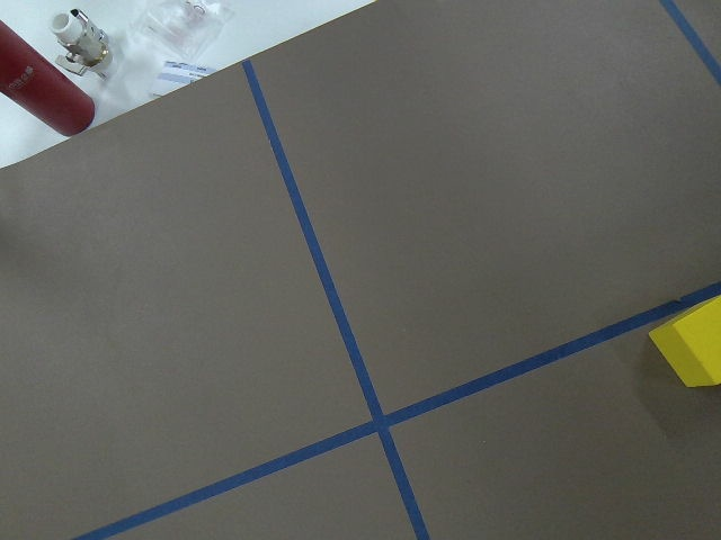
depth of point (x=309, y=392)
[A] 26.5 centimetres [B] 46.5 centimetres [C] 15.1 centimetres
[B]
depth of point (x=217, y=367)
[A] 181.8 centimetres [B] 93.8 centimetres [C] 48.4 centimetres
[C]
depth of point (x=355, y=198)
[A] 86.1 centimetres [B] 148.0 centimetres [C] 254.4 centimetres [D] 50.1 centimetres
[D]
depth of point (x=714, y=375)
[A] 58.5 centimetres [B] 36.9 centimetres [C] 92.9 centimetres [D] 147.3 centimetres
[B]
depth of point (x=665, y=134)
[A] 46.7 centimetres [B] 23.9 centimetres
[A]
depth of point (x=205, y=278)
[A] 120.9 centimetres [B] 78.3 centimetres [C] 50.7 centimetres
[C]
